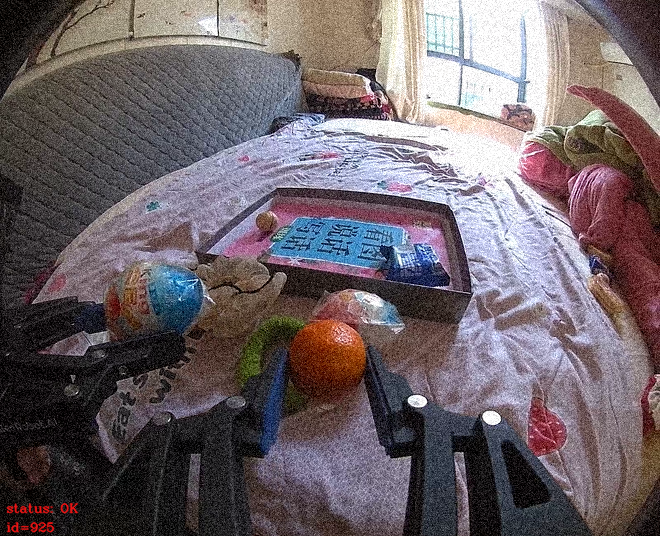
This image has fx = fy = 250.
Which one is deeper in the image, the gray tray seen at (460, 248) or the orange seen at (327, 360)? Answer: The gray tray.
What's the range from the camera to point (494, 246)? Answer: ~32.5 centimeters.
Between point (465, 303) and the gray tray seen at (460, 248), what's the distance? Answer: ~9.7 centimeters.
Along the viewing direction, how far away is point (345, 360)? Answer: ~10.2 centimeters.
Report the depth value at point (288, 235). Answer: ~35.0 centimeters.
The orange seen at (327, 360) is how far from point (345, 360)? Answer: ~0.7 centimeters.
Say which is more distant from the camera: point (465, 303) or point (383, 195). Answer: Point (383, 195).
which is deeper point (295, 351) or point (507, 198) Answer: Point (507, 198).
